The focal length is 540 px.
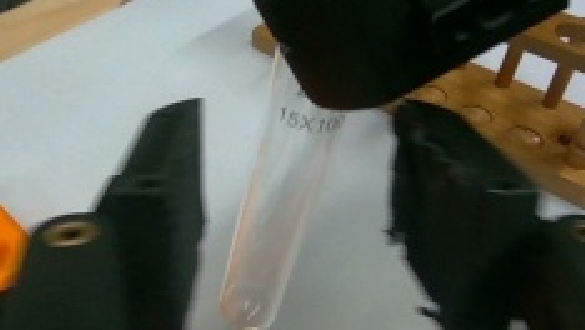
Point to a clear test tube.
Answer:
(283,201)

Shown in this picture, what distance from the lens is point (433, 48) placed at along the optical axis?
77 millimetres

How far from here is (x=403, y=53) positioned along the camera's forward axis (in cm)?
7.6

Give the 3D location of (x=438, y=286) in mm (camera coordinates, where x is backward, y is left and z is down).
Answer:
(-89, -23, 19)

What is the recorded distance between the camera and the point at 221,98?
358 mm

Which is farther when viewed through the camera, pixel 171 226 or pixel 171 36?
pixel 171 36

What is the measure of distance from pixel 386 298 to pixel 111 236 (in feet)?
0.700

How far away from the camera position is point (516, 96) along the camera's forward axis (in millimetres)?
351

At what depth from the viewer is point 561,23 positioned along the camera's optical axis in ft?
0.922

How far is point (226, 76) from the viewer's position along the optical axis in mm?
375

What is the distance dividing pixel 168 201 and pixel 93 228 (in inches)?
0.43

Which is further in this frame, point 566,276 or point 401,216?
point 401,216

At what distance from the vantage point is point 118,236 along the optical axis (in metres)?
0.078

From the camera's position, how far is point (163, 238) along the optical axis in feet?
0.259

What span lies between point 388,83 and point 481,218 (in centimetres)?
2.2

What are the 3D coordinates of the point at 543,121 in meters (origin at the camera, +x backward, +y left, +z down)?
(-0.337, -0.150, -0.027)

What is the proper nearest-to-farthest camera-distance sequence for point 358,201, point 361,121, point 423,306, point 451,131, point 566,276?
point 566,276
point 451,131
point 423,306
point 358,201
point 361,121

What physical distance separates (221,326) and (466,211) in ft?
0.635
